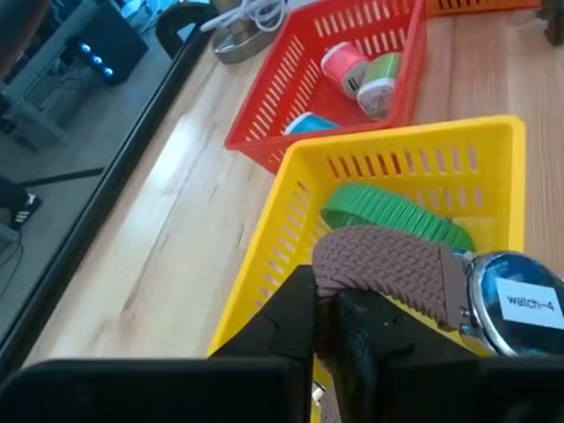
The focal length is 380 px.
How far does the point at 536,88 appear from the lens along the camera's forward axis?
0.732 ft

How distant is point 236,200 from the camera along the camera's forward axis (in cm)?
30.3

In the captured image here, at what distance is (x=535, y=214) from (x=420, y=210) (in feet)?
0.200

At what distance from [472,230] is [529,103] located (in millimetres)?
92

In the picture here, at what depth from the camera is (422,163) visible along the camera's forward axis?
0.604 feet

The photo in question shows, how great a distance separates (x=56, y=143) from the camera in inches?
126.60

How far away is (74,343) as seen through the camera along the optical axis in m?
0.302

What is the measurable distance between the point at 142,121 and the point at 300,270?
0.394 meters

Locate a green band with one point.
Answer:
(395,212)

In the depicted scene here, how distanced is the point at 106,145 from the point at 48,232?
2.322 ft

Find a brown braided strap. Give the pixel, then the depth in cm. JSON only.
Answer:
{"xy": [389, 270], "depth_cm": 9.0}

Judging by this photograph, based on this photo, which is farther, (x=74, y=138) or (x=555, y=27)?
(x=74, y=138)

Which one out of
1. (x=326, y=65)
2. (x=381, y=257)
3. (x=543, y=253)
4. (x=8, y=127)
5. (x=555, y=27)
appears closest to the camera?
(x=381, y=257)

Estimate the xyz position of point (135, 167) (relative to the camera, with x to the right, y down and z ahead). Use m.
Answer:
(-0.162, -0.049, 0.423)

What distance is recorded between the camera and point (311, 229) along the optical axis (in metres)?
0.215

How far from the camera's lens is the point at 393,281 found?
89 millimetres

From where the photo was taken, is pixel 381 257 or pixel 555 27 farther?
pixel 555 27

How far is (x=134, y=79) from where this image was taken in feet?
10.457

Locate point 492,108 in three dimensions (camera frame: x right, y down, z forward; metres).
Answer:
(0.129, -0.063, 0.231)
